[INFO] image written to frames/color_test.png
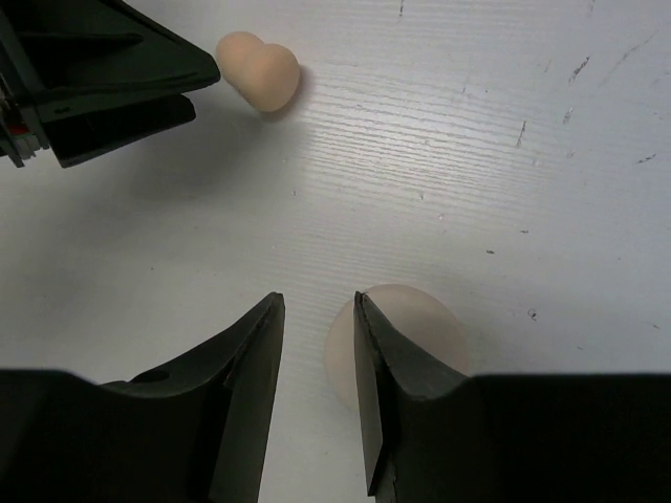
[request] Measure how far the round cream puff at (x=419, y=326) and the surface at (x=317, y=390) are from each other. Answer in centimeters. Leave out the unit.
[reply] 8.6
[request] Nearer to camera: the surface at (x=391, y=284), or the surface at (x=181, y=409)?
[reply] surface at (x=181, y=409)
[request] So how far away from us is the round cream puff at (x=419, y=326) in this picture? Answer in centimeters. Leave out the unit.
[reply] 24.3
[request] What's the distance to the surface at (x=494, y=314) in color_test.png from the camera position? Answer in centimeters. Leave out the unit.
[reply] 24.3
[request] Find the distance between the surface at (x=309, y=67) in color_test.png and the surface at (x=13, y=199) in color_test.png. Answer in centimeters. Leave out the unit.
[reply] 26.8
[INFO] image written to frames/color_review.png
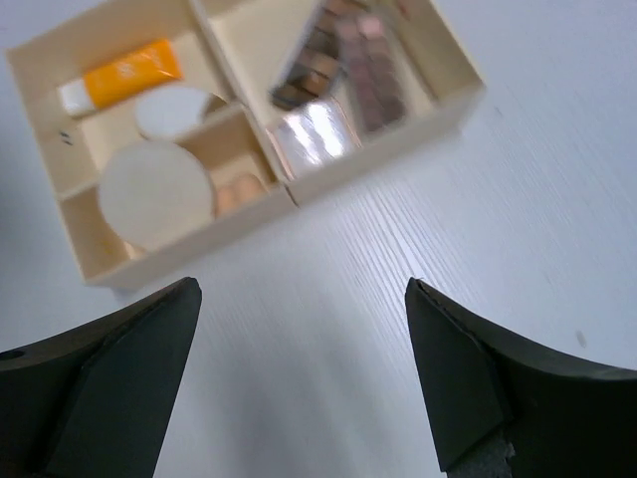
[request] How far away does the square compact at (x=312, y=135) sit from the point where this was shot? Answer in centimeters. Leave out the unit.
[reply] 34.1
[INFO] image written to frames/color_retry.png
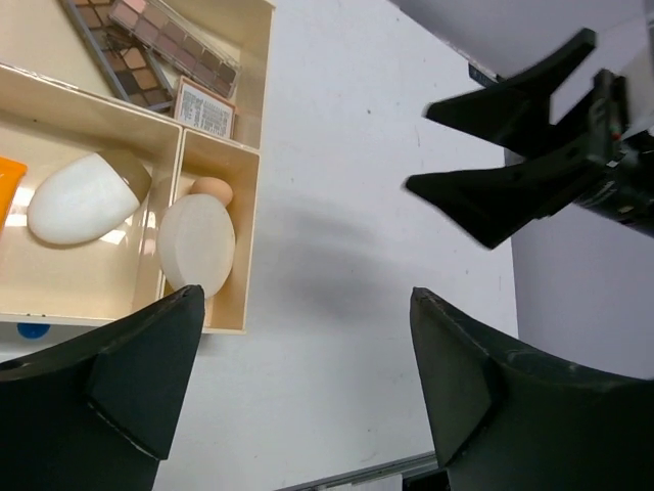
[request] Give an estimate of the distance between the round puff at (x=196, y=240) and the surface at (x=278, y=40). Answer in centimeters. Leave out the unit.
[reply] 31.3
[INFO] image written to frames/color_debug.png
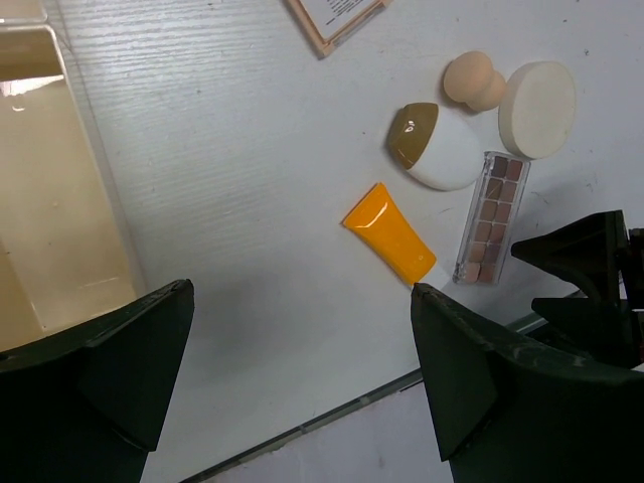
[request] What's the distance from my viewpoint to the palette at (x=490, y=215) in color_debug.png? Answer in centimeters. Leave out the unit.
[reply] 38.5
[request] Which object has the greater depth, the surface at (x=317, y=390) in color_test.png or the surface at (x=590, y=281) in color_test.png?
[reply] surface at (x=317, y=390) in color_test.png
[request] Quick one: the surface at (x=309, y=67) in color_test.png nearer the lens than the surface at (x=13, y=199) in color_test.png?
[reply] Yes.
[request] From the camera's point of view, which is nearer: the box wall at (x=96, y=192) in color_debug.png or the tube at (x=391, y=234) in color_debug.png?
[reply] box wall
